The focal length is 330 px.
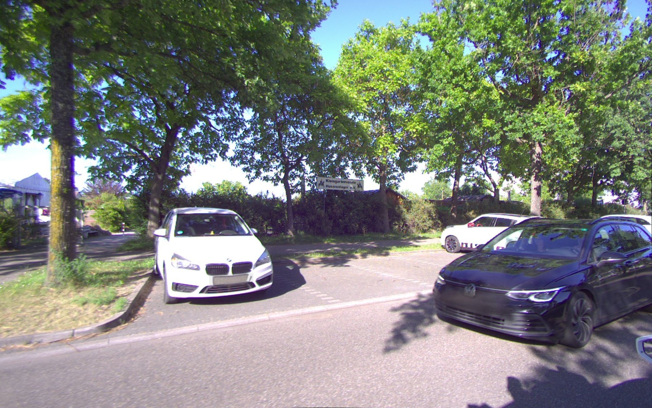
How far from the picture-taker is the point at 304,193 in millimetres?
17701

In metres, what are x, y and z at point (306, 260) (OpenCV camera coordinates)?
(-0.66, 1.58, 10.08)

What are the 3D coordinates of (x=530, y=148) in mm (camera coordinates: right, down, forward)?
(8167, -2234, 13506)

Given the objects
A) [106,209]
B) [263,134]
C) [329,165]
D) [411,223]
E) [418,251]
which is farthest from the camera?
[106,209]

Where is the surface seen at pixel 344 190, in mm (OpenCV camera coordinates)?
(900, -851, 18369)

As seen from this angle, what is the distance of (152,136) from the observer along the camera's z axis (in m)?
13.1

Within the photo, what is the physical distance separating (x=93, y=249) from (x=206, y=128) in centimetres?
727

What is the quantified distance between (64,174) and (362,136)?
11.1 meters

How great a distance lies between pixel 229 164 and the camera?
57.1 ft

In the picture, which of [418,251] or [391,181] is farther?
[391,181]

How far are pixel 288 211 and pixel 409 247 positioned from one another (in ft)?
20.6

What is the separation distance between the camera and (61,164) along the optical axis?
5662 millimetres

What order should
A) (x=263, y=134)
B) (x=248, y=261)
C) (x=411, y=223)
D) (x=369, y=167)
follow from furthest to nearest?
(x=369, y=167) > (x=411, y=223) > (x=263, y=134) > (x=248, y=261)

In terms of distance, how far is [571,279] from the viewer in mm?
4123

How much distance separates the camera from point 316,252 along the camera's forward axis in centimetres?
1119

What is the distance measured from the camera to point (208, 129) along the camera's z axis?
1610cm

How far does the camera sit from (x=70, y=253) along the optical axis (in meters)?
5.85

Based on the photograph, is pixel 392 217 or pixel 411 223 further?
pixel 411 223

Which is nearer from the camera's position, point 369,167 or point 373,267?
point 373,267

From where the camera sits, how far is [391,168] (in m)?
23.3

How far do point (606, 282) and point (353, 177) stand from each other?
14245mm

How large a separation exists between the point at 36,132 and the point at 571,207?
39394 mm

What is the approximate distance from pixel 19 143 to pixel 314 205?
11485mm
